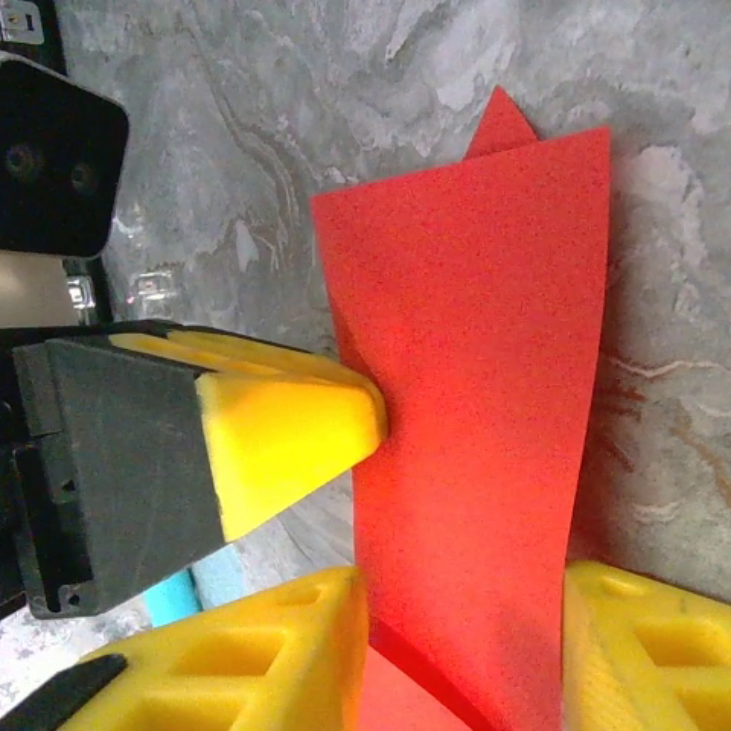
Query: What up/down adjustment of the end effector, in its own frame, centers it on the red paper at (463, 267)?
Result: Up: 1.6 in
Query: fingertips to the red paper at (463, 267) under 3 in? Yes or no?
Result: Yes
